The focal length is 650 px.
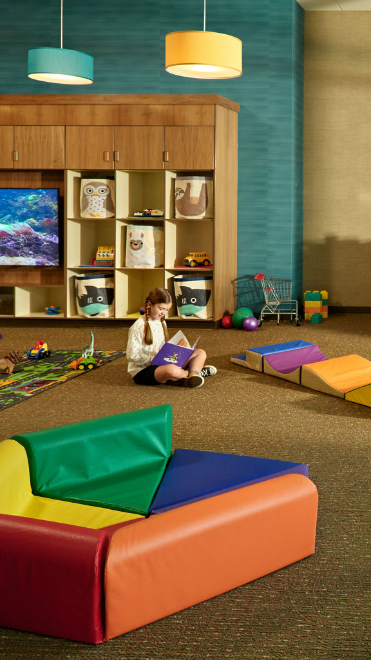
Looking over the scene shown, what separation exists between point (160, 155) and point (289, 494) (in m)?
6.09

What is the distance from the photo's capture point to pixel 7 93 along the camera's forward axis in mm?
8578

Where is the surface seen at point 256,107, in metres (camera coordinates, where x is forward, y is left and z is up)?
(8.51, -0.93, 2.92)

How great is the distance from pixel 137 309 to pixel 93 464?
5907mm

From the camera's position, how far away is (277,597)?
6.82ft

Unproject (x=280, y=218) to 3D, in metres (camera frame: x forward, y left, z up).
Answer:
(8.67, -1.27, 1.50)

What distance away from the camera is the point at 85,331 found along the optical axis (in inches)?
301

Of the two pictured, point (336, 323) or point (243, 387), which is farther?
point (336, 323)

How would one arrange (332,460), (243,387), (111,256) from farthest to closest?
1. (111,256)
2. (243,387)
3. (332,460)

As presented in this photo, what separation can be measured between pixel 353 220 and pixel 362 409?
5589 millimetres

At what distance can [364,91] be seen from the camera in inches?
357

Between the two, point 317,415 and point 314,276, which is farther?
point 314,276

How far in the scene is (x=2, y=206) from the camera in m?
7.98

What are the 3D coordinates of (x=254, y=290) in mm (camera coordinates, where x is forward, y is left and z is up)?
(8711, -933, 534)

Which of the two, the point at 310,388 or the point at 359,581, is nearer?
the point at 359,581

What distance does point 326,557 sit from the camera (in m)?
2.33

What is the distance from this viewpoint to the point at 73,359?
5934mm

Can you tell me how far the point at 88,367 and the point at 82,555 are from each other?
3.83 m

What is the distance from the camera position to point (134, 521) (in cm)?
226

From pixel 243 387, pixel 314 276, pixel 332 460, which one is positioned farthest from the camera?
pixel 314 276

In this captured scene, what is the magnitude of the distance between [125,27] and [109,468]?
7.36 meters

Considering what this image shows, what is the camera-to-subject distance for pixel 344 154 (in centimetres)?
920

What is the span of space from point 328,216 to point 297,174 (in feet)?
2.78
